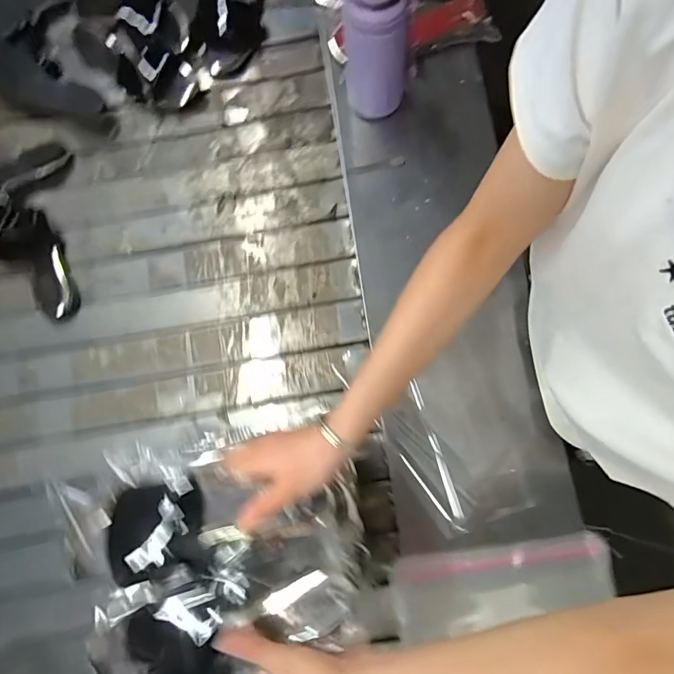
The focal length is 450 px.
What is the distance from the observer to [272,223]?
2.383 feet

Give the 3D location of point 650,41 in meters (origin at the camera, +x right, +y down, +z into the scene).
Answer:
(0.141, -0.131, 0.201)

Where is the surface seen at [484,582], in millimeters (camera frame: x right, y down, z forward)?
(184, 305, 528)

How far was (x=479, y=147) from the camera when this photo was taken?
0.69 m

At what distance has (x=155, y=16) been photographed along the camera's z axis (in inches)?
31.11

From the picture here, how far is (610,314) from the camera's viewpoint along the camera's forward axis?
0.29m

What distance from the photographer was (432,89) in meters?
0.72

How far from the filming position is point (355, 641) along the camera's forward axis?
0.35 m

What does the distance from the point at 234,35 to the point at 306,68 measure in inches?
5.34

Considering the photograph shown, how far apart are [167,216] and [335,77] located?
338mm

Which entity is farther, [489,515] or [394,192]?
[394,192]

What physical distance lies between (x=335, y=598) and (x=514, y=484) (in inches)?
12.54

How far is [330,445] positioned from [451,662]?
188 millimetres

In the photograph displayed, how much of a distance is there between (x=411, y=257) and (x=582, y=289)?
0.38 m

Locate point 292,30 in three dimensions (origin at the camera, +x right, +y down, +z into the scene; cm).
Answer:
(-7.0, -51.0, 80.4)

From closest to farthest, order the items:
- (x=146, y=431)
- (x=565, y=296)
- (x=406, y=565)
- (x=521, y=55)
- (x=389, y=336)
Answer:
(x=521, y=55)
(x=565, y=296)
(x=389, y=336)
(x=406, y=565)
(x=146, y=431)

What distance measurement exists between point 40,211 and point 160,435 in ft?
1.32

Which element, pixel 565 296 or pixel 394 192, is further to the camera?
pixel 394 192

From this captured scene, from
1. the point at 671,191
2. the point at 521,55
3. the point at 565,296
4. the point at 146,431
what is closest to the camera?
the point at 671,191

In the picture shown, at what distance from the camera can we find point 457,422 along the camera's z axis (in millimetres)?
616

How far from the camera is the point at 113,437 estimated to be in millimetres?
665

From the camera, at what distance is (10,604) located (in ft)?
2.02
